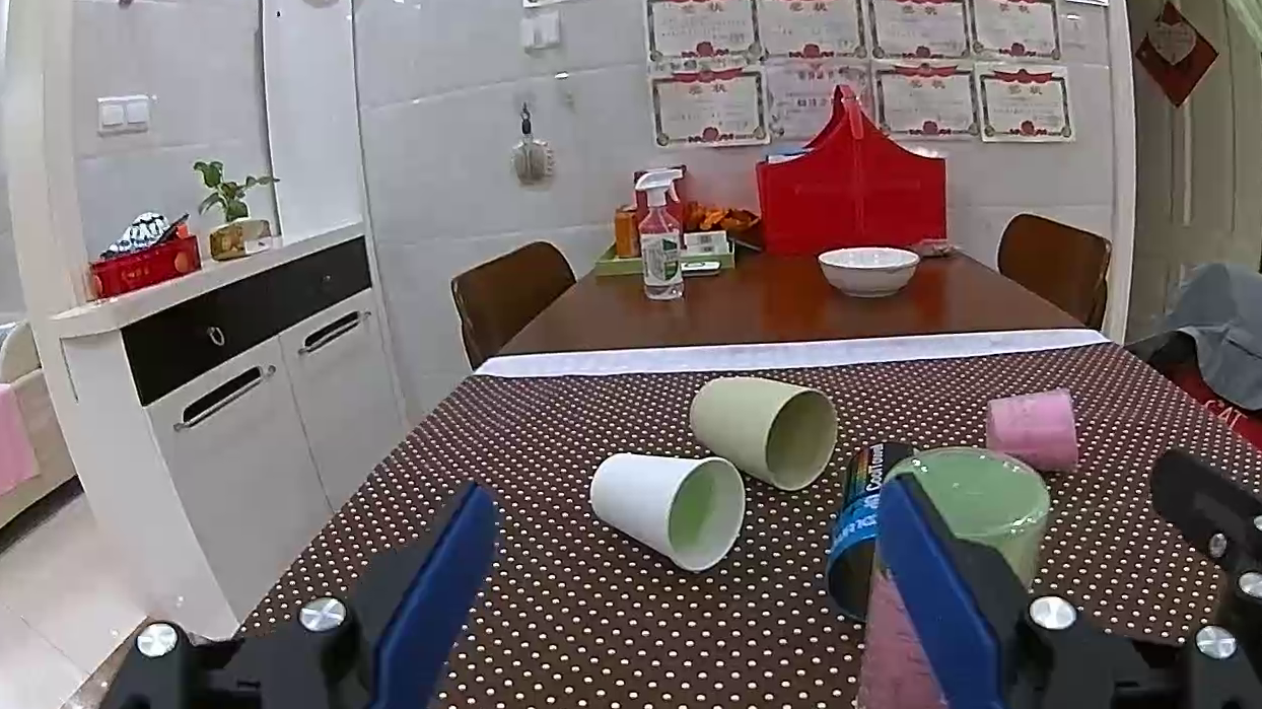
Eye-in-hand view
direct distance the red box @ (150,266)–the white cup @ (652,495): 1.19 m.
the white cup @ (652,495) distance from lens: 0.37 m.
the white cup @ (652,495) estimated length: 0.10 m.
